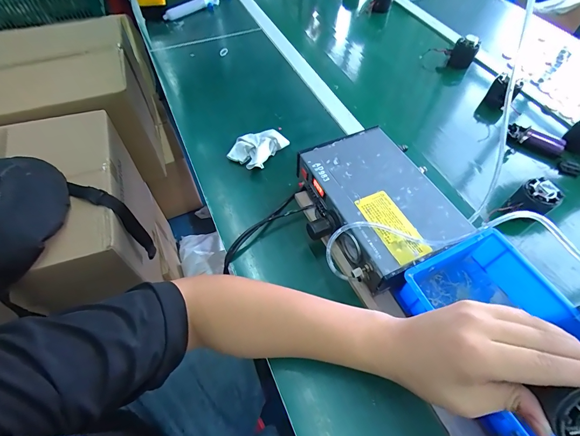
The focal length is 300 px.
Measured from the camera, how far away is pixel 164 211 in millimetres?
1276

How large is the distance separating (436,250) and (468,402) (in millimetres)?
181

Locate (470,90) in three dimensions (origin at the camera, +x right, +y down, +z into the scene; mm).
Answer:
(443, -312, 741)

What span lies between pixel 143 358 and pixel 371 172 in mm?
369

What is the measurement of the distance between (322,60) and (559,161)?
3.529ft

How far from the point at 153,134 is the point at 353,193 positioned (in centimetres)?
86.5

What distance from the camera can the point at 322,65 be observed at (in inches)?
54.21

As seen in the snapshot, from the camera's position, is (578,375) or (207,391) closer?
(578,375)

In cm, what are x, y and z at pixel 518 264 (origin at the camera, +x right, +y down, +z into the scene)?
(28.4, 5.8, 37.7)

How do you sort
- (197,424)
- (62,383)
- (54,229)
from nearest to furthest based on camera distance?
(62,383) → (197,424) → (54,229)

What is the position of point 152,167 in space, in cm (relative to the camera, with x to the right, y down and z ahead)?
(-43.1, -16.0, 95.2)

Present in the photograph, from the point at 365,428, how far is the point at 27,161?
2.474ft

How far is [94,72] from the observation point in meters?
0.845

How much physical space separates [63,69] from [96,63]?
85 millimetres

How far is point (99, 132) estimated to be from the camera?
727mm

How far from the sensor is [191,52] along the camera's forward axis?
750 millimetres

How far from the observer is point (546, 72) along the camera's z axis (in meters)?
0.709

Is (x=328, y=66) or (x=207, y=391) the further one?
(x=328, y=66)

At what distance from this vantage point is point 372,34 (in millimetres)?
954

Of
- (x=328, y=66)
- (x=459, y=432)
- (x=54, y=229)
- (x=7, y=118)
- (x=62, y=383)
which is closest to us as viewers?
(x=62, y=383)

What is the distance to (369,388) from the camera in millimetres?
349

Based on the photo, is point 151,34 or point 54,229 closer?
point 54,229

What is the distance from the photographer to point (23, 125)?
0.691 meters
